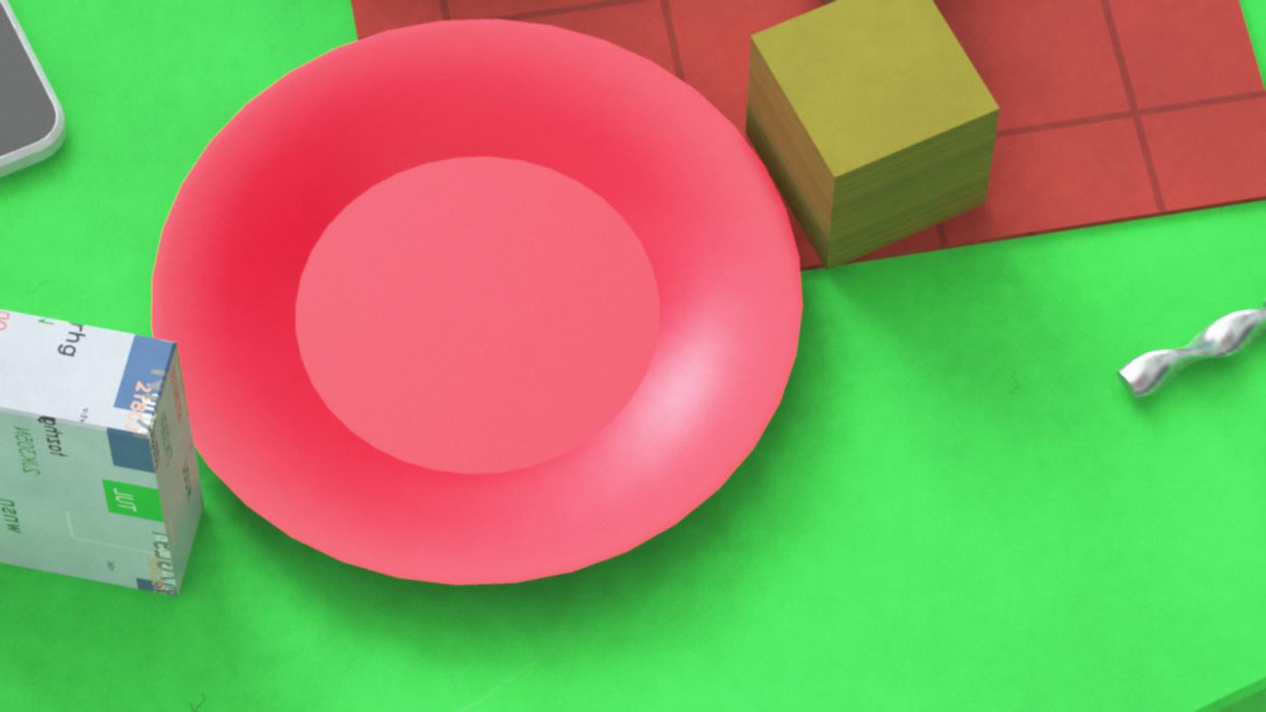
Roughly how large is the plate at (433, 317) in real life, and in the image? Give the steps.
True size: about 16.4 cm
Opposite edges: (189, 411), (774, 188)
Size in pixels = sqrt((774 - 189)^2 + (411 - 188)^2) = 626 px
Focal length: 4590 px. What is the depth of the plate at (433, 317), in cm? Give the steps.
Depth = focal length * true size / size in pixels = 4590 * 16.4 / 626 = 120.2 cm
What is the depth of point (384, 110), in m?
1.220
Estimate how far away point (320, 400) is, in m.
1.184
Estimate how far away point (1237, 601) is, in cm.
116.6
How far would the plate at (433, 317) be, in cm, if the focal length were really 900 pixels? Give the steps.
Depth = focal length * true size / size in pixels = 900 * 16.4 / 626 = 23.6 cm
